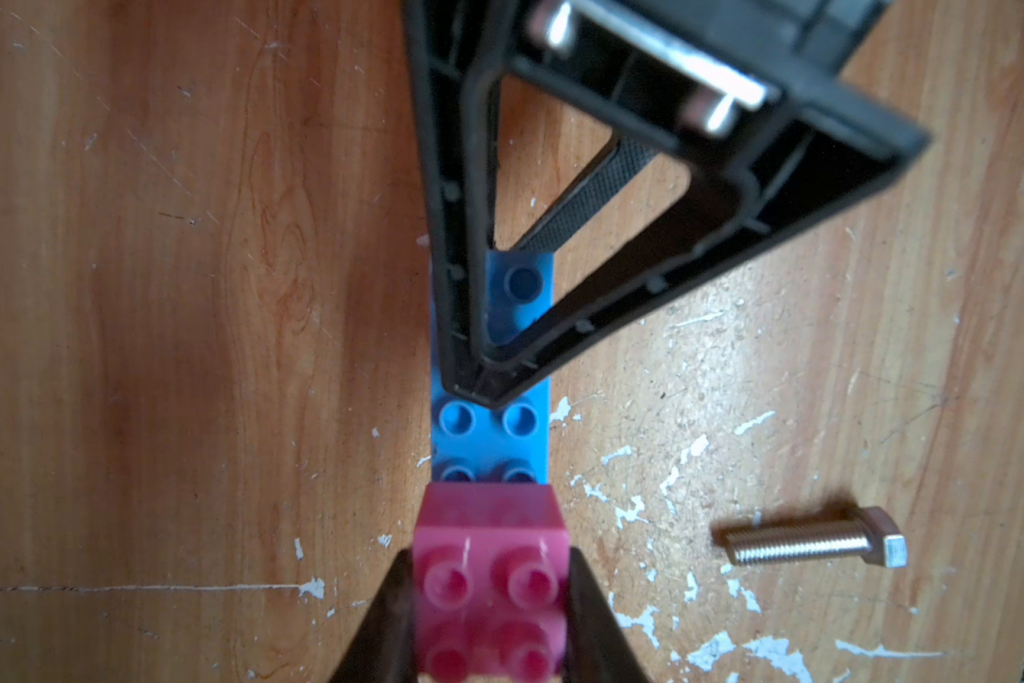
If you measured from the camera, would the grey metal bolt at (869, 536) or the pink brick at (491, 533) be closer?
Measured from the camera, the closer of the grey metal bolt at (869, 536) and the pink brick at (491, 533) is the pink brick.
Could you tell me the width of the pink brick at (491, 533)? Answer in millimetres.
Measured across, the pink brick at (491, 533) comes to 28 millimetres.
